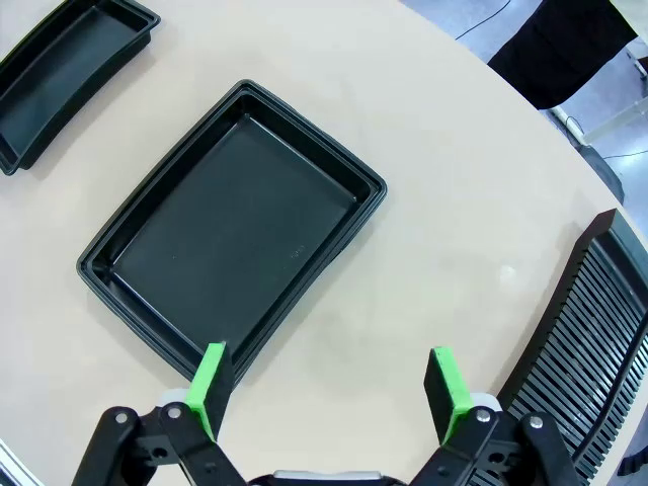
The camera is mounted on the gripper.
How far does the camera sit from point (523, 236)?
30.3 cm
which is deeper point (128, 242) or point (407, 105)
Point (407, 105)
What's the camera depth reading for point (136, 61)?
27.2 cm
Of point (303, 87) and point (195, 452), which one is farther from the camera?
Point (303, 87)
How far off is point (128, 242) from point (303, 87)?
19.2 cm
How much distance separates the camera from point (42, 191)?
24.1 cm
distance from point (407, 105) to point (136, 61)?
25.6 cm
